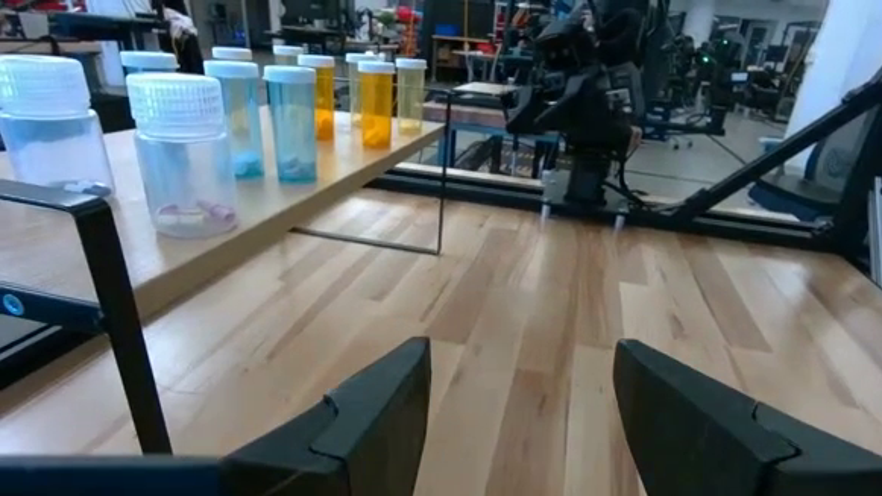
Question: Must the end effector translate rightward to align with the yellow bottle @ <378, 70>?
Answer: No.

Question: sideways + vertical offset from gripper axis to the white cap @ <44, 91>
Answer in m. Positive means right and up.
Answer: -0.193, 0.059

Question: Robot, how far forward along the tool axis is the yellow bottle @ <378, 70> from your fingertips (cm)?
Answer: 28.8

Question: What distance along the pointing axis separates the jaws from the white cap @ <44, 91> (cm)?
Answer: 11.8

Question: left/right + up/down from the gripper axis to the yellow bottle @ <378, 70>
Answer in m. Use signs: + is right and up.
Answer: -0.090, 0.075

